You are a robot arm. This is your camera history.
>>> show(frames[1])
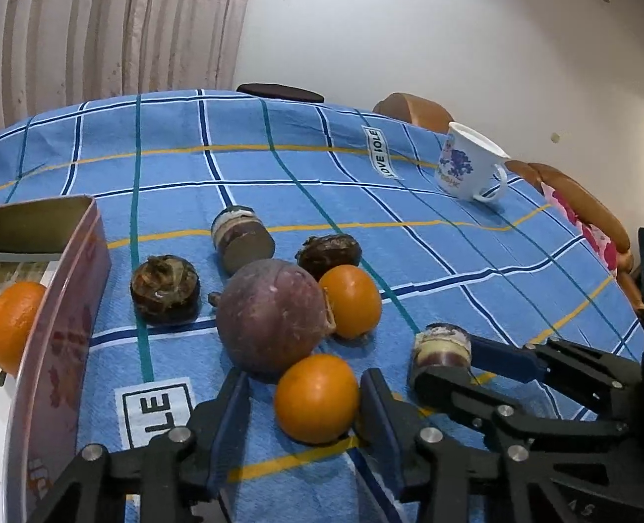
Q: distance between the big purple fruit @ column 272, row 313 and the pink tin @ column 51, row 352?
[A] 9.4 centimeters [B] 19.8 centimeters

[A] 9.4 centimeters

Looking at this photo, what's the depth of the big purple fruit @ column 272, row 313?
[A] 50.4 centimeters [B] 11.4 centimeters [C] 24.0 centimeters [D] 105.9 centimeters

[B] 11.4 centimeters

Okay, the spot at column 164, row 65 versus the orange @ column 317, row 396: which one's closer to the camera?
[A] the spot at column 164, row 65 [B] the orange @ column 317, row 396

[B] the orange @ column 317, row 396

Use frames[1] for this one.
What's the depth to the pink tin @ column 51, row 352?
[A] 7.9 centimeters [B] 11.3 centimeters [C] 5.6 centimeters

[A] 7.9 centimeters

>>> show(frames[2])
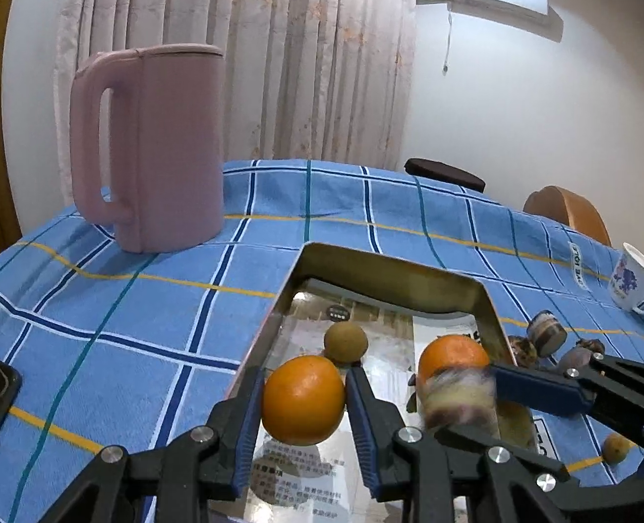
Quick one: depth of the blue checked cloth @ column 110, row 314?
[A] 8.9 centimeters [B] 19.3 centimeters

[B] 19.3 centimeters

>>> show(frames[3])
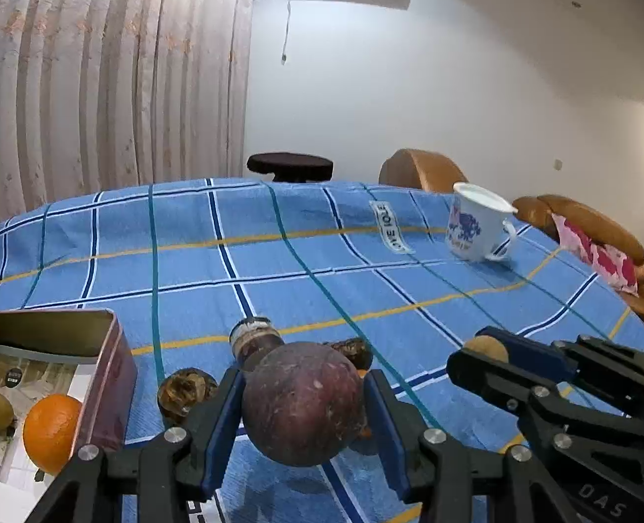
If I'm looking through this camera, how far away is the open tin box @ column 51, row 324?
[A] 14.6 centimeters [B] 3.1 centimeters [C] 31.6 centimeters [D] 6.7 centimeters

[A] 14.6 centimeters

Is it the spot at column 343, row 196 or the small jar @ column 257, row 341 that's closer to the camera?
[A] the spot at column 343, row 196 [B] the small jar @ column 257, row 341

[B] the small jar @ column 257, row 341

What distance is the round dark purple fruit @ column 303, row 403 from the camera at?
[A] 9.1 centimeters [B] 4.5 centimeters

[A] 9.1 centimeters

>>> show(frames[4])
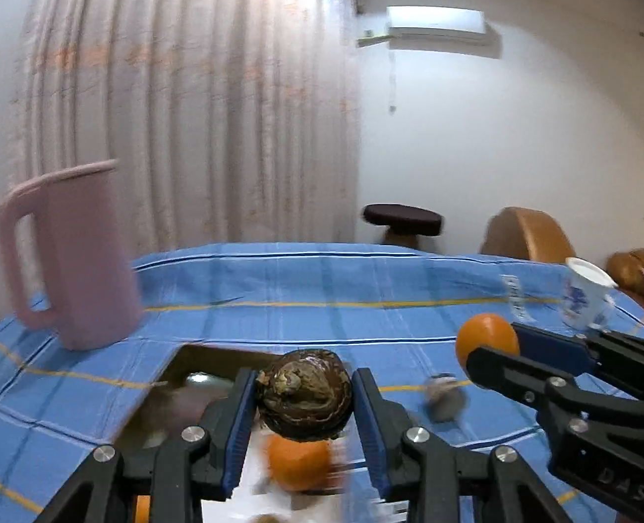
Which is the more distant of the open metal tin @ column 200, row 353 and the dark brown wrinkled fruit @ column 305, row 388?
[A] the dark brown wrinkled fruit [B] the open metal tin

[B] the open metal tin

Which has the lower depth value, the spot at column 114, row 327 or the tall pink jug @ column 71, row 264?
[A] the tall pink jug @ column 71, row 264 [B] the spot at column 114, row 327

[A] the tall pink jug @ column 71, row 264

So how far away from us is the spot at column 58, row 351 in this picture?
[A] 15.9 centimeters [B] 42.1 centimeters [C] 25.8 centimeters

[C] 25.8 centimeters

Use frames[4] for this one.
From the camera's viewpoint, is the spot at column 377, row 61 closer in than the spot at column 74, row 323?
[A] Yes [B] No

[B] No

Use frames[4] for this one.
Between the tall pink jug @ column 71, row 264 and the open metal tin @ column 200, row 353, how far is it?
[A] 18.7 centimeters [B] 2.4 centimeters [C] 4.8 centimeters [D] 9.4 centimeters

[A] 18.7 centimeters

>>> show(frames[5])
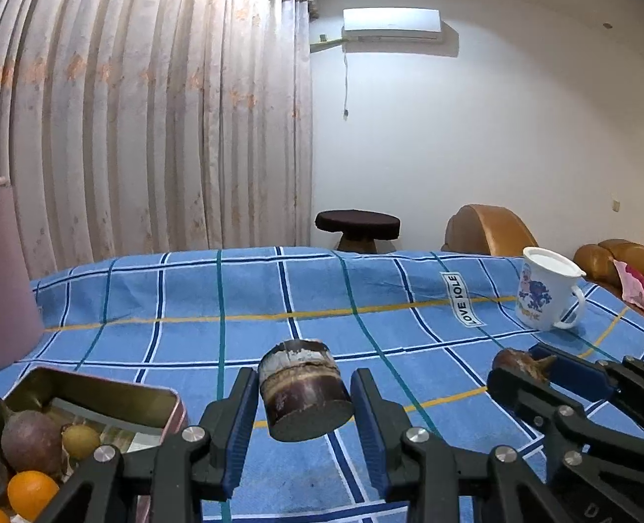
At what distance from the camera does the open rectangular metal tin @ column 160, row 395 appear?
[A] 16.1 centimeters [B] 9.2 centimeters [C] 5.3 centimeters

[A] 16.1 centimeters

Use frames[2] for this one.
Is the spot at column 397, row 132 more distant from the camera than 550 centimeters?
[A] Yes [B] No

[B] No

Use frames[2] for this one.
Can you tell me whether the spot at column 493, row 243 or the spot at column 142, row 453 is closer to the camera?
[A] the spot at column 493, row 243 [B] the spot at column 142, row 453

[B] the spot at column 142, row 453

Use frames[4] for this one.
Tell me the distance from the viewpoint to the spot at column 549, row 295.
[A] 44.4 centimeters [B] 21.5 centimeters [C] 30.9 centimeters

[A] 44.4 centimeters

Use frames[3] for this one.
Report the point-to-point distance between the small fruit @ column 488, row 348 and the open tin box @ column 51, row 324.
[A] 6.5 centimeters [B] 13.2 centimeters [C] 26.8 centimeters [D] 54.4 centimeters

[C] 26.8 centimeters

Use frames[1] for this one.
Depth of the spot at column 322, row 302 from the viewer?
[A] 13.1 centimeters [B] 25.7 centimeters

[A] 13.1 centimeters

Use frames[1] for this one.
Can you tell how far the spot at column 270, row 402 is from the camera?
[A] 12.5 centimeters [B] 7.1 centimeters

[A] 12.5 centimeters

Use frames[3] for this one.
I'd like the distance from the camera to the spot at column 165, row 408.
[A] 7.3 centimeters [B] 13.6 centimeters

[B] 13.6 centimeters

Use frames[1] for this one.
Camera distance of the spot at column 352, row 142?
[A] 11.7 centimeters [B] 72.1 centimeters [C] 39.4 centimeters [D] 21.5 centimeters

[C] 39.4 centimeters

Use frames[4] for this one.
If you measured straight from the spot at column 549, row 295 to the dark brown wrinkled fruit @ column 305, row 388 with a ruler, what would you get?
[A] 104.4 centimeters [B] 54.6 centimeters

[B] 54.6 centimeters

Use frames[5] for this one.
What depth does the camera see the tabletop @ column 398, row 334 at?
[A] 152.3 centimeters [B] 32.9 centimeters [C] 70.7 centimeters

[B] 32.9 centimeters

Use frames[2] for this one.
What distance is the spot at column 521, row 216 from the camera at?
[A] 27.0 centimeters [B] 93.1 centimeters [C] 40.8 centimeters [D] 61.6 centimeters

[C] 40.8 centimeters

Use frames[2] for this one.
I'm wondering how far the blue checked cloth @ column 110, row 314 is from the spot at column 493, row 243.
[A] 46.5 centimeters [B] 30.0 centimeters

[A] 46.5 centimeters

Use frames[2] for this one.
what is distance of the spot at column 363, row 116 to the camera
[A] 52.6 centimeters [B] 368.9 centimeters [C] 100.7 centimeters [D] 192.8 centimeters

[D] 192.8 centimeters

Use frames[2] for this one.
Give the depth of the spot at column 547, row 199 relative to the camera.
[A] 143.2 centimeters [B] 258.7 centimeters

[A] 143.2 centimeters

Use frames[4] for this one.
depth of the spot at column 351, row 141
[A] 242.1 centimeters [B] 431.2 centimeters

[A] 242.1 centimeters

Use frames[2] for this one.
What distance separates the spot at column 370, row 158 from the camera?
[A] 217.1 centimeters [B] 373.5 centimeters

[A] 217.1 centimeters

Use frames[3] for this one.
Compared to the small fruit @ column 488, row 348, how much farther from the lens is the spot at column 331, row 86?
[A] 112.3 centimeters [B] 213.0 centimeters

[B] 213.0 centimeters

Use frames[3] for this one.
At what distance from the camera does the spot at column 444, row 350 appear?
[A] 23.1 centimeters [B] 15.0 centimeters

[A] 23.1 centimeters

